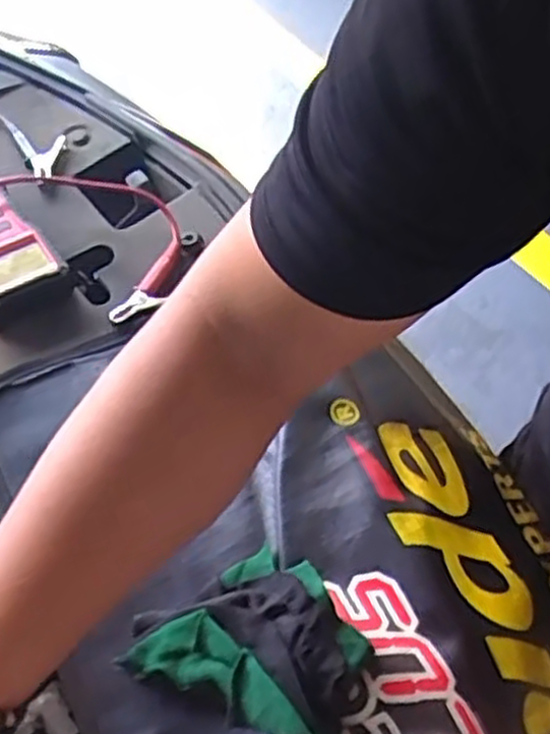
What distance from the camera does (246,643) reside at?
0.498 m

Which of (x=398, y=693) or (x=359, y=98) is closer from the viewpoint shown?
(x=359, y=98)

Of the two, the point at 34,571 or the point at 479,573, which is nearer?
the point at 34,571

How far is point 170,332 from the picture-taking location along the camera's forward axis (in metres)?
0.391

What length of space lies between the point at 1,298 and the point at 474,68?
474 millimetres

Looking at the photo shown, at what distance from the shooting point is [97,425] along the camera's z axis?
38.7 centimetres

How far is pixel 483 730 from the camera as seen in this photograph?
17.65 inches

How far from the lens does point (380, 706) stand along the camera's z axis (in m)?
0.456

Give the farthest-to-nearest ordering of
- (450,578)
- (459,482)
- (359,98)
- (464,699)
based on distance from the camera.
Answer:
1. (459,482)
2. (450,578)
3. (464,699)
4. (359,98)

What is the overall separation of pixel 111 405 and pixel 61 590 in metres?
0.094

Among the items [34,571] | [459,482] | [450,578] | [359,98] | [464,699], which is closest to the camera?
[359,98]

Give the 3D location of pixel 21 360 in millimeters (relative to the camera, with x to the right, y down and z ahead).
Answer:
(-200, -5, 626)

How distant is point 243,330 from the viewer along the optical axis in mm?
378

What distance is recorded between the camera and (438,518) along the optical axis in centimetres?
56.1

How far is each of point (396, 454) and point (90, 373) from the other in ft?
0.805

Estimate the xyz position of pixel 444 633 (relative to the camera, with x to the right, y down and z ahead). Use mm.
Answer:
(106, 167, 489)

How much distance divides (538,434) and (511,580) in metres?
0.145

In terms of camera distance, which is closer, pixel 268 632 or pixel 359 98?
pixel 359 98

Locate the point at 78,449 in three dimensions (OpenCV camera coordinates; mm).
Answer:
(-96, 40, 387)

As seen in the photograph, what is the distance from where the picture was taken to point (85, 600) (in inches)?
15.48

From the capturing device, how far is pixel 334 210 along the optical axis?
12.03 inches

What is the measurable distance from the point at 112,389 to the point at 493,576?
31.8 centimetres

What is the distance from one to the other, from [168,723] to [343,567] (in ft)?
0.500
